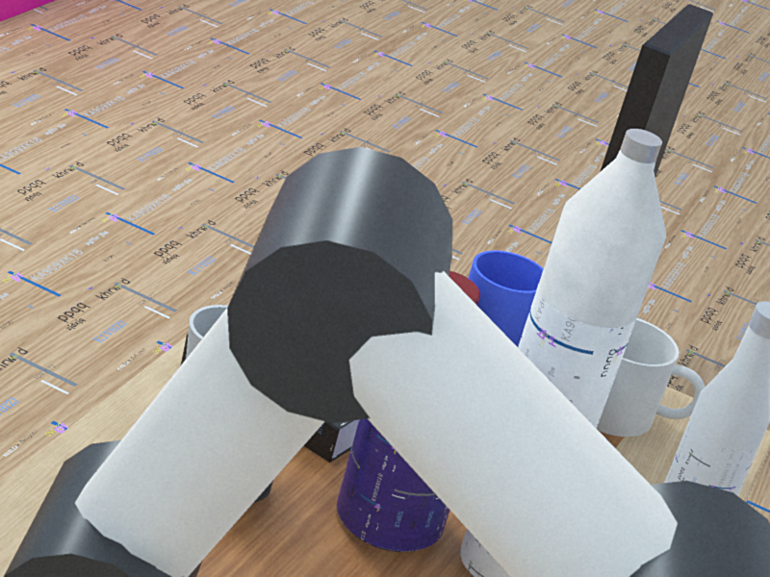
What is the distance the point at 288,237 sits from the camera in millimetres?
785

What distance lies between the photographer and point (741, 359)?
1278 millimetres

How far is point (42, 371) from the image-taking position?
262.9 centimetres

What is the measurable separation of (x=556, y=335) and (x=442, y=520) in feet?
0.630

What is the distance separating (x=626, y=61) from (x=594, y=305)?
3.322 m

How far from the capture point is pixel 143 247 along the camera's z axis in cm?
304.3

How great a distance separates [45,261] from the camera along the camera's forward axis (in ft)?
9.586

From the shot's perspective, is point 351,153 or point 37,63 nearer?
point 351,153

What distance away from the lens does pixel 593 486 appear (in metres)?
0.757

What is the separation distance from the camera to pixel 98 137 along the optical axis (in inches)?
133.35

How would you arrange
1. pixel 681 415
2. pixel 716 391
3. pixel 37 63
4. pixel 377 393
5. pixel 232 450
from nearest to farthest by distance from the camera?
pixel 377 393 < pixel 232 450 < pixel 716 391 < pixel 681 415 < pixel 37 63

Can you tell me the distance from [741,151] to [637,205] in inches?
116.70

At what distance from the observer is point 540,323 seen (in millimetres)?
1360

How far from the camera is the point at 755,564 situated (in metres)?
0.749

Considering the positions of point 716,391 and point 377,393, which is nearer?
point 377,393

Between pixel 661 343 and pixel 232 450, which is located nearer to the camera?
pixel 232 450

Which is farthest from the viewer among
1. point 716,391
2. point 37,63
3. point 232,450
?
point 37,63

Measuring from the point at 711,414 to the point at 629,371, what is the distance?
0.169 meters

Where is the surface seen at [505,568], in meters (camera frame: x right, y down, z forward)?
(0.059, 0.137, 0.787)

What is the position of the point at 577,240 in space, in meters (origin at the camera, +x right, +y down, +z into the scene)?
(0.157, -0.039, 1.311)

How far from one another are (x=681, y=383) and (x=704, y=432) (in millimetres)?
1801

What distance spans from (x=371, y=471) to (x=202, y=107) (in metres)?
2.493

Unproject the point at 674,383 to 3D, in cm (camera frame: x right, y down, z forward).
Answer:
(55.3, 18.1, 306.7)
